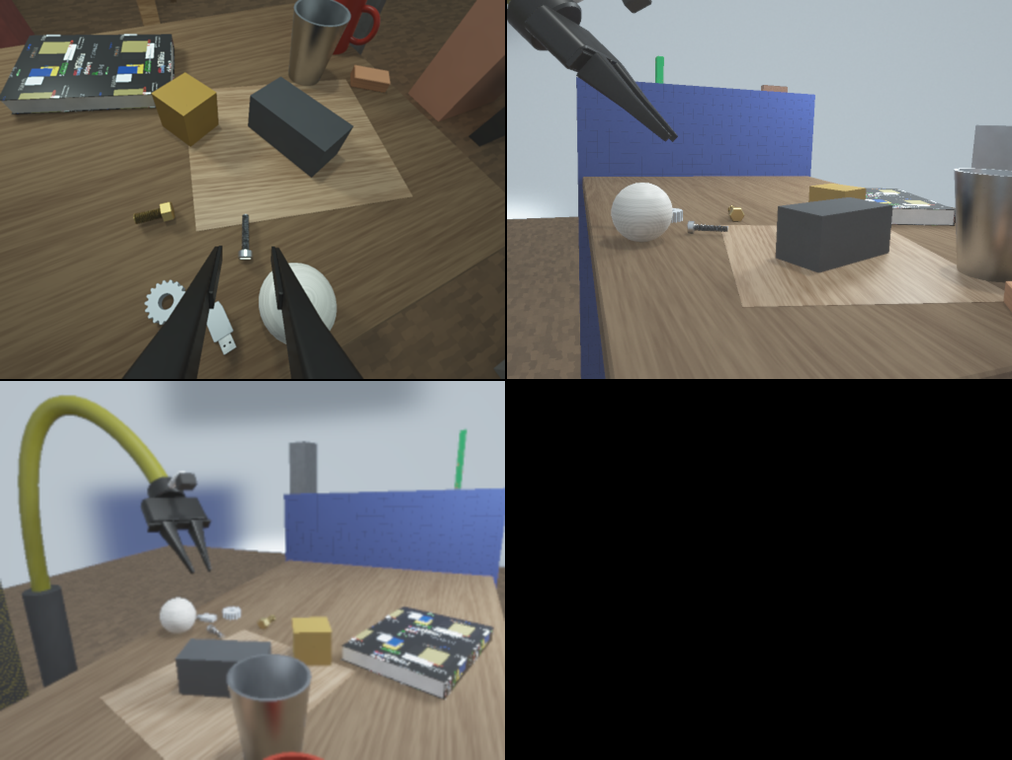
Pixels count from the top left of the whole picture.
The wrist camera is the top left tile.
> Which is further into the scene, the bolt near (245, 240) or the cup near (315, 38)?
the cup
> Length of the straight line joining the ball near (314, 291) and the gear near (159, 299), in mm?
approx. 137 millimeters
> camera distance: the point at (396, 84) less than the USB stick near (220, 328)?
no
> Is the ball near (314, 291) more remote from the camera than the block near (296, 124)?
no
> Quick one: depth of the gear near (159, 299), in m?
approx. 0.222 meters
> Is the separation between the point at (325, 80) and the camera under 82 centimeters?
yes
